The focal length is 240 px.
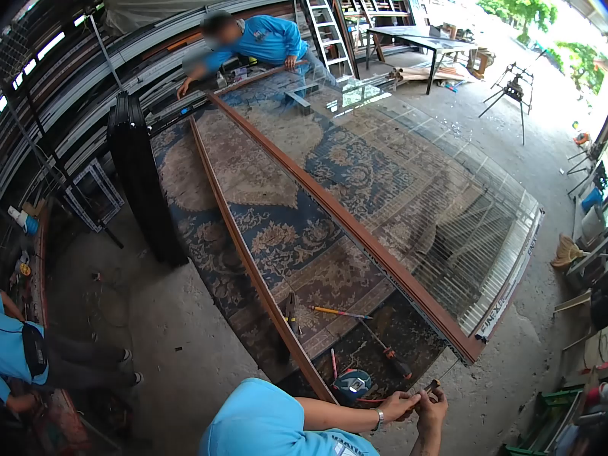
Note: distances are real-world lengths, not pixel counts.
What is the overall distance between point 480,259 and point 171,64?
2.916 metres

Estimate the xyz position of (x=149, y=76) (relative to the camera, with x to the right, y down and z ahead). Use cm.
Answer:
(-153.1, -148.5, 156.5)

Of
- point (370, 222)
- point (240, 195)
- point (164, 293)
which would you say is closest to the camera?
point (370, 222)

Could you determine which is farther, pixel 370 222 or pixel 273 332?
pixel 370 222

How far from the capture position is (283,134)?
1068 millimetres

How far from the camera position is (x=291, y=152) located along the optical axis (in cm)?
97.0

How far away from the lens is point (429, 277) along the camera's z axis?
621 millimetres

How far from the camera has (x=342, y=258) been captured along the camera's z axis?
27.39 inches

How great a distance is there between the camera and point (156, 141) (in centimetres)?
117.4

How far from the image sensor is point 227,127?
1157mm

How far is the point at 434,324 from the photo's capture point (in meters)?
0.512

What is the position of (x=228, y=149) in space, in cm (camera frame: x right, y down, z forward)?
(-36.3, -37.0, 103.5)

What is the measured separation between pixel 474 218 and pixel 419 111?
2.200 metres

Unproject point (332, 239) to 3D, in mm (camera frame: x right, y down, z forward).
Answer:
(89, 37, 732)

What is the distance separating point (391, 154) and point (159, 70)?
2.394 metres

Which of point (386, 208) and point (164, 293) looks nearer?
point (386, 208)

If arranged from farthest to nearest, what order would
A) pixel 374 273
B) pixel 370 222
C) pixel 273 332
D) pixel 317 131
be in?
pixel 317 131
pixel 370 222
pixel 374 273
pixel 273 332

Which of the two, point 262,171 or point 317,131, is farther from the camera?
point 317,131

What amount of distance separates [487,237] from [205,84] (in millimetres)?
2116

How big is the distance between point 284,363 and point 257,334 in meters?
0.109

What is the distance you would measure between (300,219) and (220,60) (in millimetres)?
1452

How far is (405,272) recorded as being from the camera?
59.0cm

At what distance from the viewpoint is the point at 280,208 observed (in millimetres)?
818
